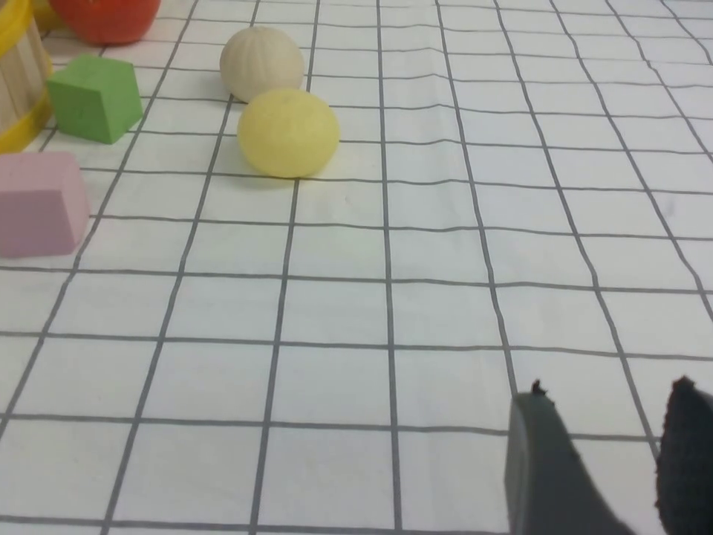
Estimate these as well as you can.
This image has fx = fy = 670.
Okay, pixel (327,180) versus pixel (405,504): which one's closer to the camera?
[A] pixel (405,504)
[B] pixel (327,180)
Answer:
A
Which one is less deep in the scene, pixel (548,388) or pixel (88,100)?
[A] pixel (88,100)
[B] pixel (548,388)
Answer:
B
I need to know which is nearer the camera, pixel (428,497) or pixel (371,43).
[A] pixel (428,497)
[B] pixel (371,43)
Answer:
A
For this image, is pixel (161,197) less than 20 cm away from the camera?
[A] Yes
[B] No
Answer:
B
